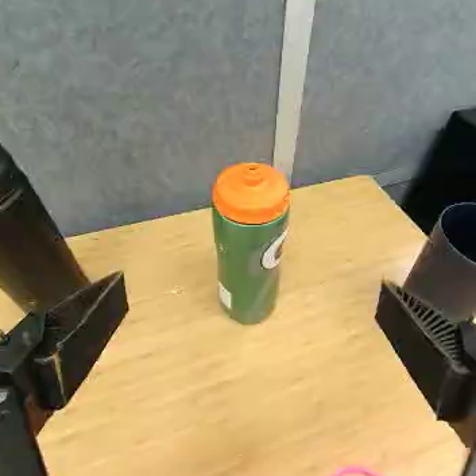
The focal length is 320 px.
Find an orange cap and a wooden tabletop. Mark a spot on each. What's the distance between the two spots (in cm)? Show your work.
Orange cap: pixel (251, 194), depth ~ 27.7 cm
Wooden tabletop: pixel (185, 417), depth ~ 33.5 cm
Gap across the image ~ 24.1 cm
Depth gap = 33.5 - 27.7 = 5.8 cm
Distance = sqrt(gap across the image**2 + depth gap**2) = sqrt(24.1**2 + 5.8**2) = 24.8 cm
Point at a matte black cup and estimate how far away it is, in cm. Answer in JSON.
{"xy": [456, 275], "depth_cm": 29.9}
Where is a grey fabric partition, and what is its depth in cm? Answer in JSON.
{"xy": [62, 10], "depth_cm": 33.7}
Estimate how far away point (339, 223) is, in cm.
54.3
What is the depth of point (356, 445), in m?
0.32
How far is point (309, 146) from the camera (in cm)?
58.4
